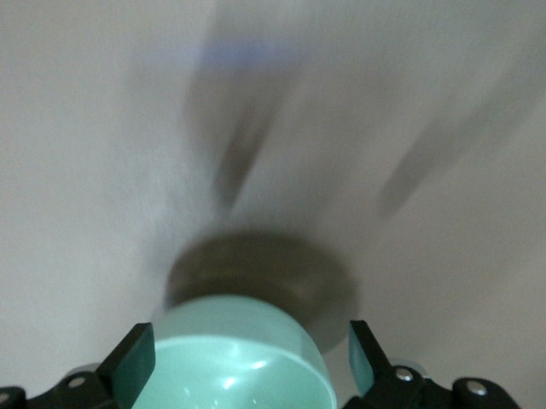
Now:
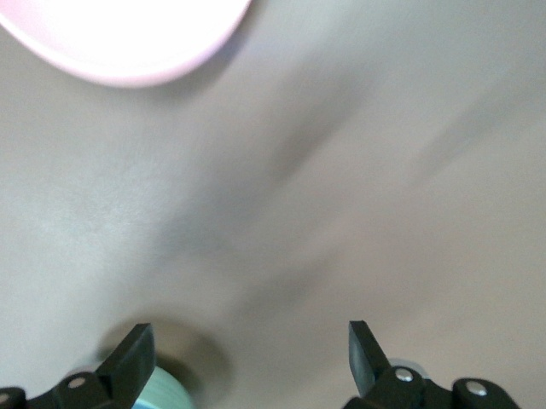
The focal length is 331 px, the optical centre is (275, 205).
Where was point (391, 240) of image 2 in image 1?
out of view
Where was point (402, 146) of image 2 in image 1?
out of view
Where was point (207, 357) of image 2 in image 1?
[319, 274]
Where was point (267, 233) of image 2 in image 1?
[378, 11]
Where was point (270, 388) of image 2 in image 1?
[417, 300]
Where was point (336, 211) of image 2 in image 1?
out of view
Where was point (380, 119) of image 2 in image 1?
out of view
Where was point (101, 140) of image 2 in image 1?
out of view
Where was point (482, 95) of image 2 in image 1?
out of view
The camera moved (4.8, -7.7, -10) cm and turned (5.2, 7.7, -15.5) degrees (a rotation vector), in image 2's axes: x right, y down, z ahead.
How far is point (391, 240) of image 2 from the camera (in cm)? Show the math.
Same point in image 1: out of view, so can't triangulate
Depth ≈ 25.0 cm
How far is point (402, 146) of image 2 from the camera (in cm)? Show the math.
Same point in image 1: out of view, so can't triangulate
Depth ≈ 22.0 cm
